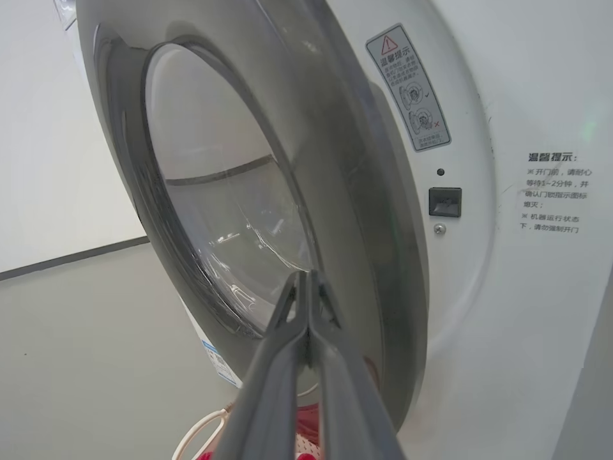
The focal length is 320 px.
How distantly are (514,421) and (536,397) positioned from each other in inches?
1.45

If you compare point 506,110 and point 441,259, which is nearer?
point 506,110

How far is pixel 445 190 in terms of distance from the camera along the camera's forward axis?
8.45 inches

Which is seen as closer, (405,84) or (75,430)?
(405,84)

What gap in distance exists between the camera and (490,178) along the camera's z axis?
18.8cm

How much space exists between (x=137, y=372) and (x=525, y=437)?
78.2 cm

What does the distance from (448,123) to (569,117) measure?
0.062m

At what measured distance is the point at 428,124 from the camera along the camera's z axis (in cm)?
20.4

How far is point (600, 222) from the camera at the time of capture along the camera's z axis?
0.159m

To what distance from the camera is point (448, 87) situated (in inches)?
7.30

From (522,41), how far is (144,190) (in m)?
0.413

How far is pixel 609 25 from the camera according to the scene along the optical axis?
12.7cm

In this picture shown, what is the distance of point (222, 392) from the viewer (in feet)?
2.135

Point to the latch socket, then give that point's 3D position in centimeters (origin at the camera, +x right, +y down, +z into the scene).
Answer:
[445,200], at (9.5, -2.0, 21.9)

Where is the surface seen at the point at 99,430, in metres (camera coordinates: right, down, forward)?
(-0.416, 0.406, 0.602)

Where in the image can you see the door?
(374, 255)

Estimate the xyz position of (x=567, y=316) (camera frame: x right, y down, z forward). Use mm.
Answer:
(156, 52, 188)

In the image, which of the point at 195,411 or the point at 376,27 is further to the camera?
the point at 195,411

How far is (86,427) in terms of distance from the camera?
61.2 centimetres
